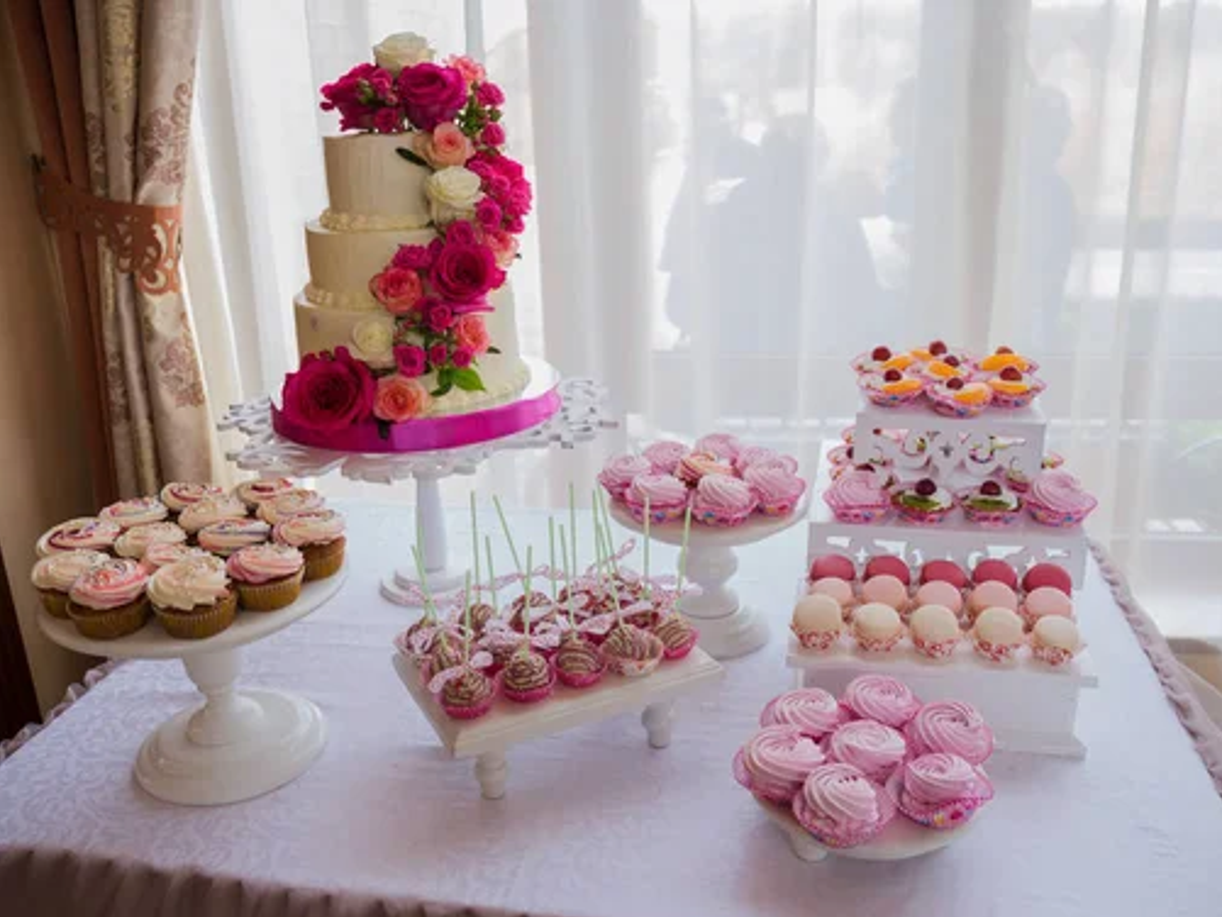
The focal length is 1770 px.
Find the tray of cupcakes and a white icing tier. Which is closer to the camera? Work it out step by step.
Tray of cupcakes: at (189, 559), depth ≈ 156.2 cm
White icing tier: at (454, 401), depth ≈ 177.1 cm
Compare the depths: 156.2 < 177.1
Answer: tray of cupcakes
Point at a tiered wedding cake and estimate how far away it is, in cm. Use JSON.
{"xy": [408, 254], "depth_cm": 172.4}
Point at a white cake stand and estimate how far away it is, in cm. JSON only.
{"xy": [420, 467], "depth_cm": 169.4}
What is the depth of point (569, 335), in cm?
231.1
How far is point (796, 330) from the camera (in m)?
2.256
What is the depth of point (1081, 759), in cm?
159.5
